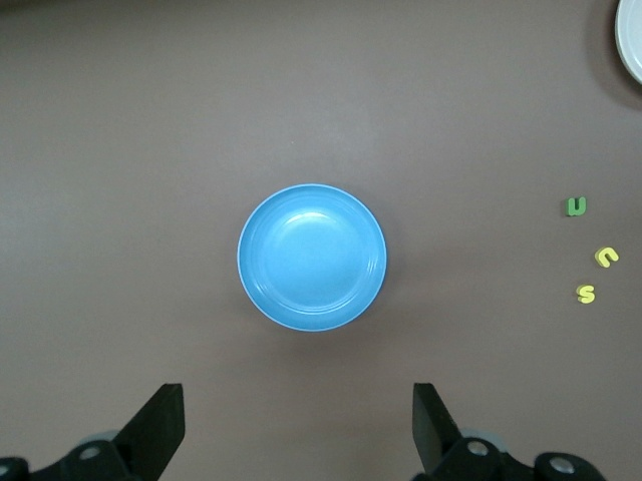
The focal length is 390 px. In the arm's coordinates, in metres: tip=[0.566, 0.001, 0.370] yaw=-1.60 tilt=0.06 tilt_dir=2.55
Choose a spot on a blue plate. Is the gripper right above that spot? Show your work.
Blue plate: pixel (311, 260)
Where the gripper would land: (325, 252)
Offset right in the image ~ -0.020 m
Offset up in the image ~ -0.010 m
Image right, in the arm's axes = (cos(yaw), sin(yaw)) = (cos(-1.60), sin(-1.60)) = (-0.029, -1.000)
Image up, in the arm's axes = (-sin(yaw), cos(yaw)) = (1.000, -0.029)
Move = offset right * image right + offset up * image up = -0.020 * (-0.029, -1.000) + (-0.010) * (1.000, -0.029) = (-0.009, 0.020) m
New position = tip + move = (0.566, 0.001) + (-0.009, 0.020) = (0.557, 0.021) m
Distance to move = sqrt((-0.009)**2 + 0.020**2) = 0.022 m
Lined up (within 0.02 m)? 0.022 >= 0.02, so no
